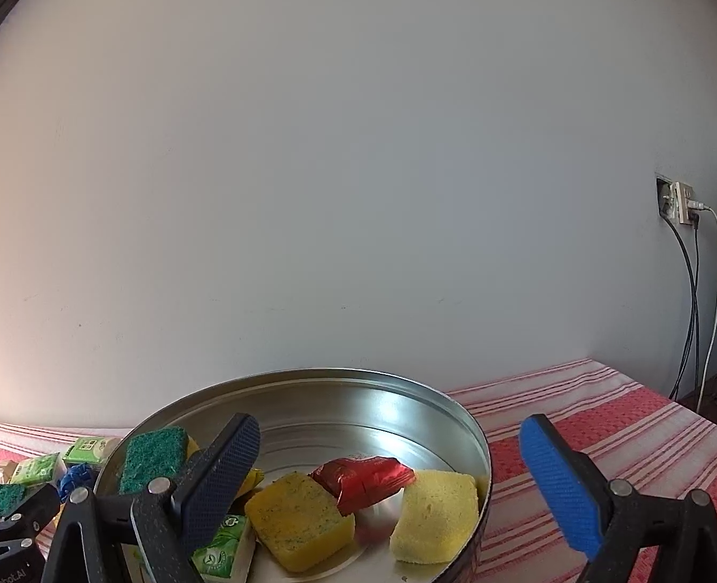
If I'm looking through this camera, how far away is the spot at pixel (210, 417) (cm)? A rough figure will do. 28
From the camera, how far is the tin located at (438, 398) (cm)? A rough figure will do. 26
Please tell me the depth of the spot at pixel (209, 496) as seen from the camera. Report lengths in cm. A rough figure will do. 7
